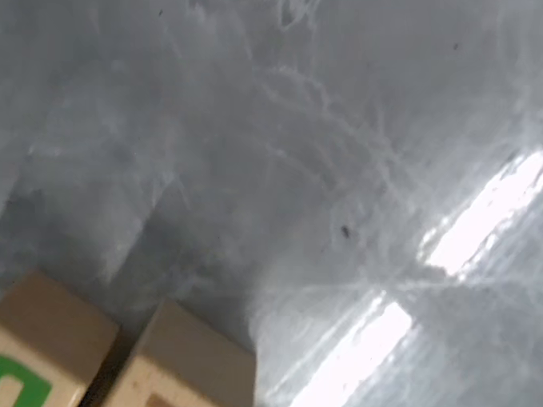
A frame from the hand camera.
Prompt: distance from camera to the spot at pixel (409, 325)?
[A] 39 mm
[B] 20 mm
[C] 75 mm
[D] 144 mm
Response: [D] 144 mm

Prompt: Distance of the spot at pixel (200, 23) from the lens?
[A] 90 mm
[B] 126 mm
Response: [B] 126 mm

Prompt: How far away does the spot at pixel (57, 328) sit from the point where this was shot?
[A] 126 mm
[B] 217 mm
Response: [A] 126 mm

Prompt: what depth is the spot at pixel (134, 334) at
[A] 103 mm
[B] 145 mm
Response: [B] 145 mm

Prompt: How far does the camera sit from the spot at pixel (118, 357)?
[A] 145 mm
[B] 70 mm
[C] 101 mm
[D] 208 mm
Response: [A] 145 mm

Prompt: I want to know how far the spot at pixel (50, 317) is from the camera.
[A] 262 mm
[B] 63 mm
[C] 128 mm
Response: [C] 128 mm

